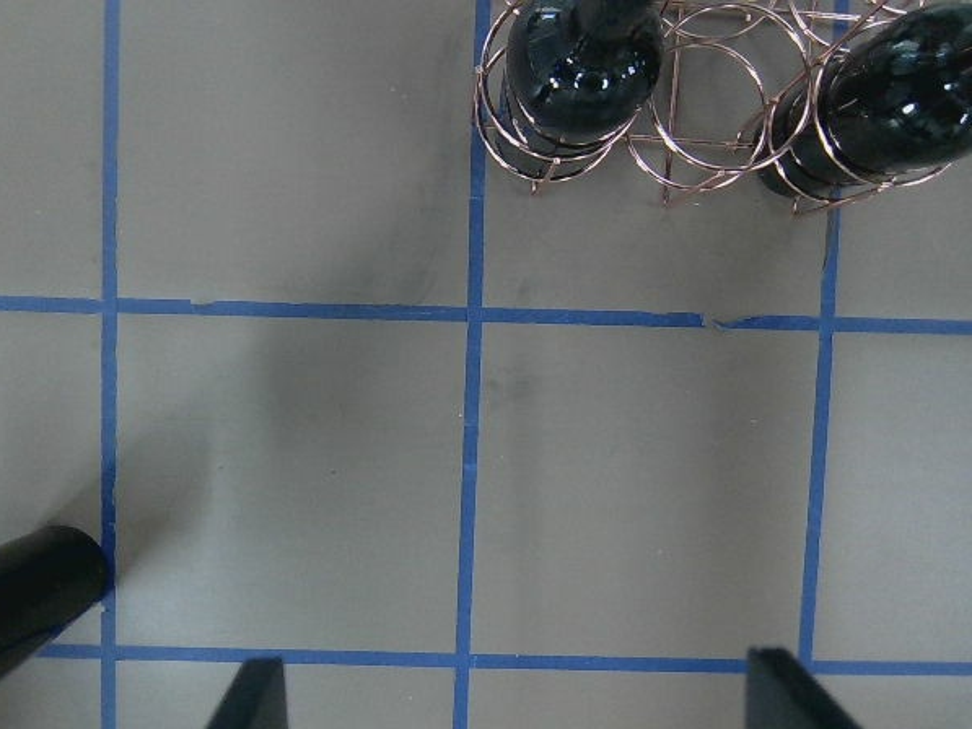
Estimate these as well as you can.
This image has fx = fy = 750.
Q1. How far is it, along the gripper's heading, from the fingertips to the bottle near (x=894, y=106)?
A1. 7.7 in

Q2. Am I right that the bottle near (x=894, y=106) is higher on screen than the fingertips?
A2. yes

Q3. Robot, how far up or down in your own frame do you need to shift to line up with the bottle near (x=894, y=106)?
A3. 6.7 in up

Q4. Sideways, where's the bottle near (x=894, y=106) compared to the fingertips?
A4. 7.4 in to the right

